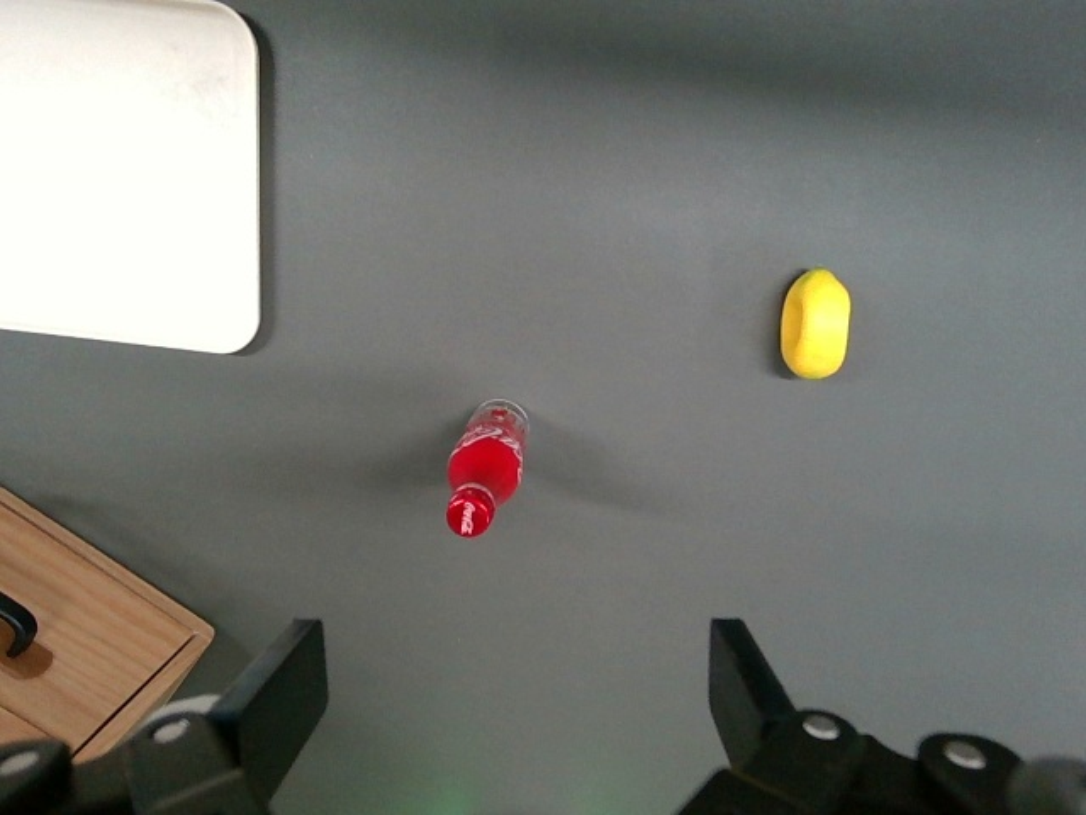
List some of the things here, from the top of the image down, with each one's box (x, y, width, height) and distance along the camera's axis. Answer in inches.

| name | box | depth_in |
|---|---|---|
| white rectangular tray | [0, 0, 260, 353] | 20.9 |
| red soda bottle | [446, 399, 83, 138] | 17.1 |
| wooden drawer cabinet | [0, 489, 214, 270] | 21.3 |

